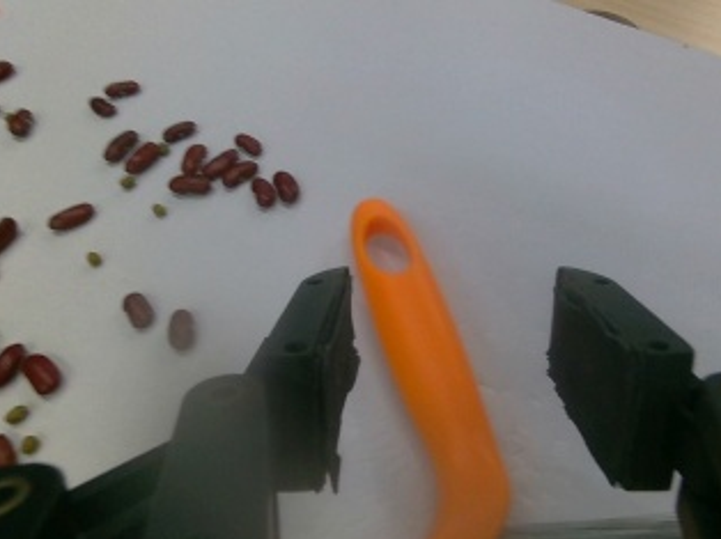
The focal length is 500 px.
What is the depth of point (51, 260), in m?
0.18
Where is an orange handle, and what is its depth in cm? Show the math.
Position in the image: (409, 315)
Edges: (395, 382), (468, 364)
Size in pixels = √((468 - 395)² + (382 - 364)²) = 75 px
Actual size ≈ 2.4 cm
Distance from the camera = focal length · actual size / size in pixels = 500 · 2.4 / 75 = 16.0 cm
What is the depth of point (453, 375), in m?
0.16
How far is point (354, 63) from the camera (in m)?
0.25
